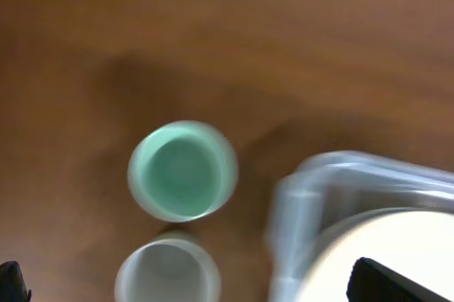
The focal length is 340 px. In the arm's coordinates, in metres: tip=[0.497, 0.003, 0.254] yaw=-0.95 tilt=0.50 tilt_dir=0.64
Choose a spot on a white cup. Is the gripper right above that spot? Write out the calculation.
White cup: pixel (167, 279)
Where the gripper would land: (192, 208)
Offset right in the image ≈ -0.025 m
Offset up in the image ≈ -0.082 m
Image right, in the arm's axes = (cos(yaw), sin(yaw)) = (cos(-0.95), sin(-0.95)) = (0.582, -0.813)
Image up, in the arm's axes = (-sin(yaw), cos(yaw)) = (0.813, 0.582)
Move = offset right × image right + offset up × image up = -0.025 × (0.582, -0.813) + (-0.082) × (0.813, 0.582) = (-0.081, -0.027) m
New position = tip + move = (0.497, 0.003) + (-0.081, -0.027) = (0.416, -0.024) m
Distance to move = √((-0.081)² + (-0.027)²) = 0.085 m
Lined up (within 0.02 m)? 0.085 ≥ 0.02, so no
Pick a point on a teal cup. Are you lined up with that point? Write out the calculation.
Teal cup: pixel (182, 169)
Where the gripper would land: (192, 208)
Offset right in the image ≈ -0.011 m
Offset up in the image ≈ 0.033 m
Image right, in the arm's axes = (cos(yaw), sin(yaw)) = (cos(-0.95), sin(-0.95)) = (0.582, -0.813)
Image up, in the arm's axes = (-sin(yaw), cos(yaw)) = (0.813, 0.582)
Move = offset right × image right + offset up × image up = -0.011 × (0.582, -0.813) + 0.033 × (0.813, 0.582) = (0.020, 0.028) m
New position = tip + move = (0.497, 0.003) + (0.020, 0.028) = (0.517, 0.031) m
Distance to move = √(0.020² + 0.028²) = 0.034 m
Lined up (within 0.02 m)? 0.034 ≥ 0.02, so no
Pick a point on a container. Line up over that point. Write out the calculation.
Container: pixel (347, 183)
Where the gripper would land: (192, 208)
Offset right in the image ≈ 0.159 m
Offset up in the image ≈ 0.020 m
Image right, in the arm's axes = (cos(yaw), sin(yaw)) = (cos(-0.95), sin(-0.95)) = (0.582, -0.813)
Image up, in the arm's axes = (-sin(yaw), cos(yaw)) = (0.813, 0.582)
Move = offset right × image right + offset up × image up = 0.159 × (0.582, -0.813) + 0.020 × (0.813, 0.582) = (0.109, -0.118) m
New position = tip + move = (0.497, 0.003) + (0.109, -0.118) = (0.606, -0.115) m
Distance to move = √(0.109² + (-0.118)²) = 0.161 m
Lined up already (within 0.02 m)? 0.161 ≥ 0.02, so no
